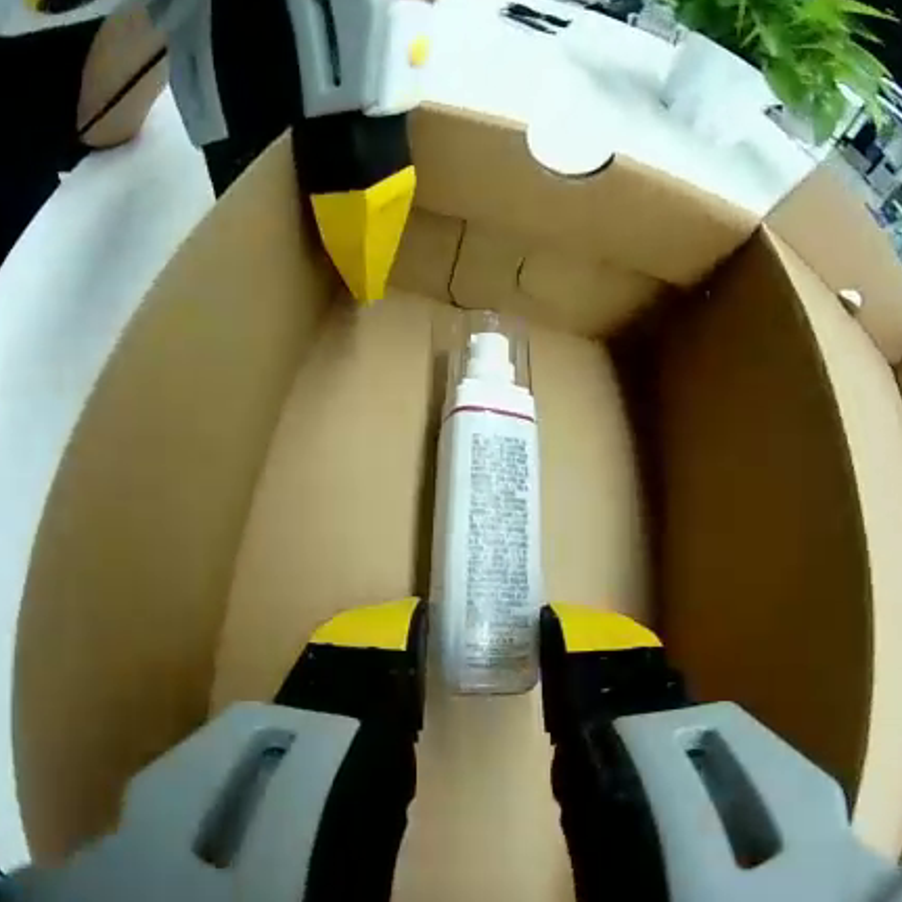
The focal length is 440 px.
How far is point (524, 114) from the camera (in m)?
0.313
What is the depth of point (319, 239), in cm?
13.4
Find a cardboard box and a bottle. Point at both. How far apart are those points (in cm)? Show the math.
Cardboard box: at (764, 474), depth: about 11.0 cm
Bottle: at (486, 587), depth: about 11.5 cm
Gap in the image plane: about 8.9 cm
Depth gap = 11.5 - 11.0 = 0.5 cm
Total distance = sqrt(gap in the image plane^2 + depth gap^2) = sqrt(8.9^2 + 0.5^2) = 8.9 cm
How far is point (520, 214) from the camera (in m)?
0.138
